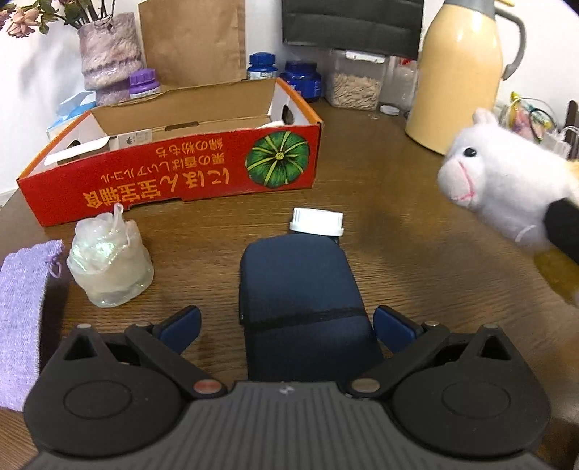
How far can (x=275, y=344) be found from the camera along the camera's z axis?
0.124 metres

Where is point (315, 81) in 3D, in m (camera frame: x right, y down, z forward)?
(0.054, -0.311, 0.460)

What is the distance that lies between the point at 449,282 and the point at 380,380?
16.8 cm

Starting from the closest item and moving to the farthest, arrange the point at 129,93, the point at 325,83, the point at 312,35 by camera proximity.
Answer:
the point at 312,35 → the point at 129,93 → the point at 325,83

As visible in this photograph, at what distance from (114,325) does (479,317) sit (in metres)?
0.269

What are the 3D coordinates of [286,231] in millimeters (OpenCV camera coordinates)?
(-1, -8, 223)

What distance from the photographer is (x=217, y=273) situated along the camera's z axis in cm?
18.9

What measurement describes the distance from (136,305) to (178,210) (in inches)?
4.11

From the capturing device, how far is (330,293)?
5.44 inches

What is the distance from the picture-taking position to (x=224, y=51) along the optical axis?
401 millimetres

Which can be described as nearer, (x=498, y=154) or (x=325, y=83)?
(x=498, y=154)

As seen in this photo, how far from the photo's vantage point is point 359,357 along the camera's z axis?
0.388ft

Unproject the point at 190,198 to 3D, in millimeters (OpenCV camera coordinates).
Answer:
(-93, -41, 245)

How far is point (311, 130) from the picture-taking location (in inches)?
8.66

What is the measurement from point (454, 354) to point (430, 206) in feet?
0.725

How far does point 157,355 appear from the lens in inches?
2.76

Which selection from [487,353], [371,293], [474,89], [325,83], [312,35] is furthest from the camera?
[325,83]

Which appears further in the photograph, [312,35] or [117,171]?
[312,35]

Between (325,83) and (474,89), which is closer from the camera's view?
(474,89)

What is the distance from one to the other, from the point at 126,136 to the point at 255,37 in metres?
0.378

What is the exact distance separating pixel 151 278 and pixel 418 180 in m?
0.304

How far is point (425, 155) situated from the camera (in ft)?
1.159

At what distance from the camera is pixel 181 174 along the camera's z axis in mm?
223
